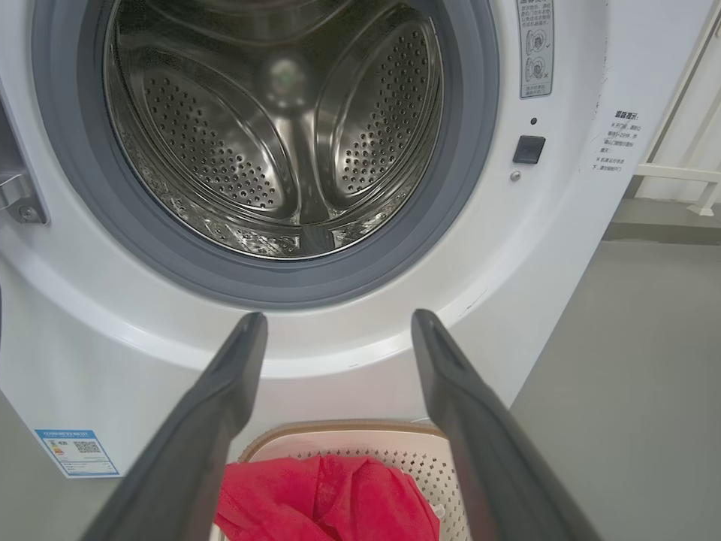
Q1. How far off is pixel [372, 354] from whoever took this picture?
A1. The depth is 39.5 centimeters.

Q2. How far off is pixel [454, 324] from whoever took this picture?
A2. The depth is 37.3 centimeters.

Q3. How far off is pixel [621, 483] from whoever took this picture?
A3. The depth is 60.2 centimeters.

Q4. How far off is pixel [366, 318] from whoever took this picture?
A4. The depth is 37.9 centimeters.

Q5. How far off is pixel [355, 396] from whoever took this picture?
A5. The depth is 41.9 centimeters.

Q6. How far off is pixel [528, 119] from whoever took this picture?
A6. The depth is 28.5 centimeters.

